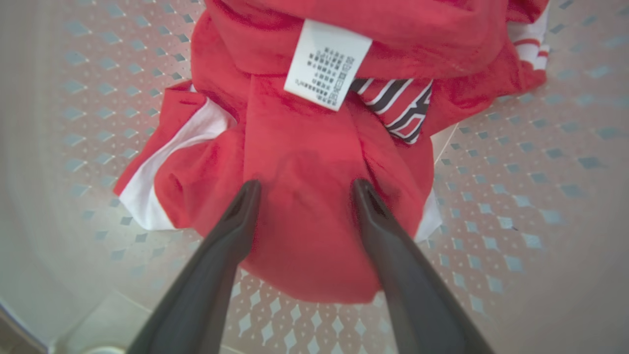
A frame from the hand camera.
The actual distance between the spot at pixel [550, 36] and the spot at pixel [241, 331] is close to 20.4 cm.
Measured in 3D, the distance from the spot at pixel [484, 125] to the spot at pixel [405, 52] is 7.1 cm.
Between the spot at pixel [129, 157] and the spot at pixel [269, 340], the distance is 14.1 cm.
